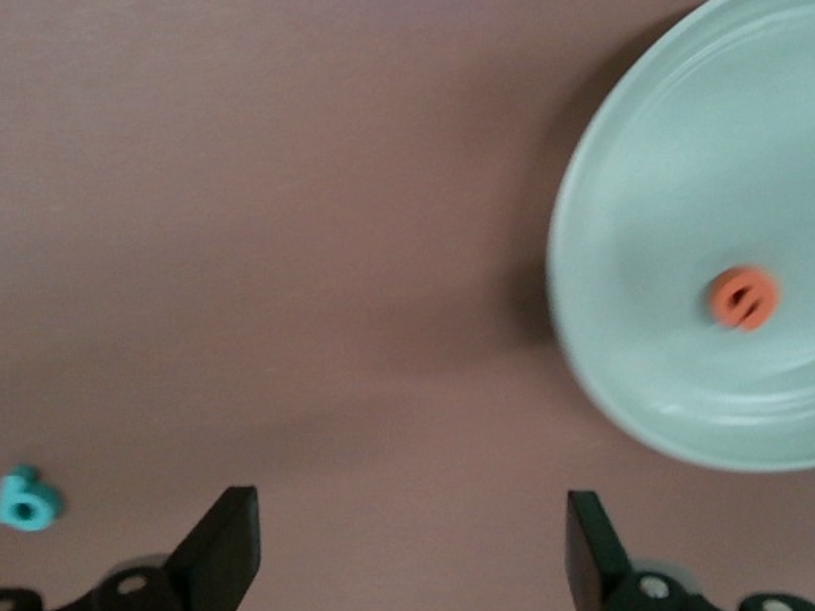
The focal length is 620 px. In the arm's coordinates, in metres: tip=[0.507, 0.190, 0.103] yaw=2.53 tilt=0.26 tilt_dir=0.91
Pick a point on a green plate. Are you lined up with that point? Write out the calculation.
Green plate: pixel (779, 138)
Spot straight below the gripper: (432, 335)
Gap right in the picture ~ 0.132 m
Gap up in the picture ~ 0.083 m
Picture right, in the arm's axes = (cos(yaw), sin(yaw)) = (cos(2.53), sin(2.53)) = (-0.819, 0.574)
Picture up, in the arm's axes = (-sin(yaw), cos(yaw)) = (-0.574, -0.819)
Move = gap right * picture right + gap up * picture up = 0.132 * (-0.819, 0.574) + 0.083 * (-0.574, -0.819) = (-0.156, 0.008) m
New position = tip + move = (0.507, 0.190) + (-0.156, 0.008) = (0.351, 0.198) m
Distance to move = sqrt((-0.156)**2 + 0.008**2) = 0.156 m
Lined up (within 0.02 m)? 0.156 >= 0.02, so no
